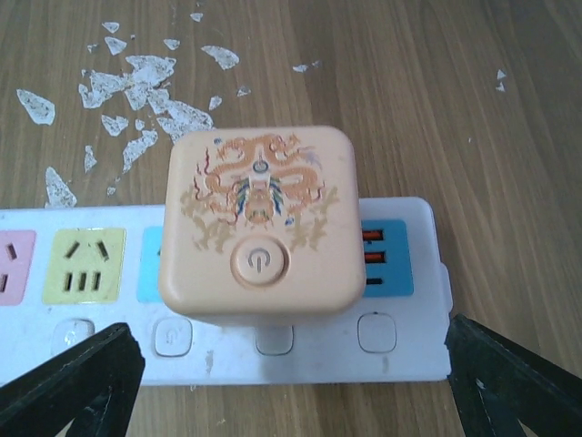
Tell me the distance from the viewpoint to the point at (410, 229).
Approximately 157 mm
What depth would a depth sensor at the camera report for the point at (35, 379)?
Approximately 64 mm
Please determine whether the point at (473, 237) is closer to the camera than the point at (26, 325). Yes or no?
No
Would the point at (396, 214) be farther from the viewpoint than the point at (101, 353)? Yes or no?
Yes
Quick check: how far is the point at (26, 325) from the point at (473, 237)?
Approximately 214 mm
